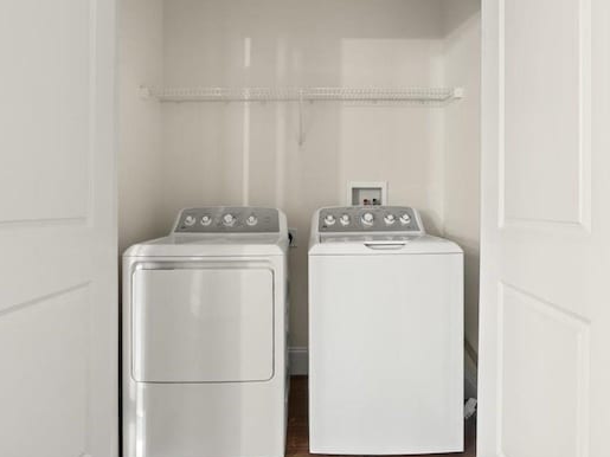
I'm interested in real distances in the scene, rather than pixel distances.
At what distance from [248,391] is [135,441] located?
1.46 feet

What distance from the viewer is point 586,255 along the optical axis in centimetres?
96

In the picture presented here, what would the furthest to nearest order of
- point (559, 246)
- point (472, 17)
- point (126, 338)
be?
1. point (472, 17)
2. point (126, 338)
3. point (559, 246)

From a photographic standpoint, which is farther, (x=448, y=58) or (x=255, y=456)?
(x=448, y=58)

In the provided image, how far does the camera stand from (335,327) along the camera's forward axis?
1.86 m

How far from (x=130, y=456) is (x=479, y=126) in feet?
6.23

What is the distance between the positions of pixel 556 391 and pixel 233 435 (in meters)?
1.14

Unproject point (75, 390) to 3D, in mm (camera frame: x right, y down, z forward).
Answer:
(-641, 451, 1408)

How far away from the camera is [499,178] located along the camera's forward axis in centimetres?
149

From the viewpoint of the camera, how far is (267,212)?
7.77ft

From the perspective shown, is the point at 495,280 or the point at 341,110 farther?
the point at 341,110

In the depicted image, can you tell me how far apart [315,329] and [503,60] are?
3.62 feet

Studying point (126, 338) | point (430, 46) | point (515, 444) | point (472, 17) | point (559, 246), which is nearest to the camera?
point (559, 246)

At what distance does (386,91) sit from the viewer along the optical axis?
2.63m

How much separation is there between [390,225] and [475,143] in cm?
54

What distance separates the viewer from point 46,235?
124cm

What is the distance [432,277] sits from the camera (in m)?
1.84

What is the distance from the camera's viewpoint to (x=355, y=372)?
6.10 feet

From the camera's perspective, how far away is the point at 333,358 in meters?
1.86

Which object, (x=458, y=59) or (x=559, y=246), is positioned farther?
(x=458, y=59)

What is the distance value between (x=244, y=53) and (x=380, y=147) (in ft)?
2.93

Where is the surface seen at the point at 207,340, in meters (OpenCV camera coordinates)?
(-0.35, 0.40, 1.80)

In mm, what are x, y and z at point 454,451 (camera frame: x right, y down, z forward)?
(568, 849, 1886)
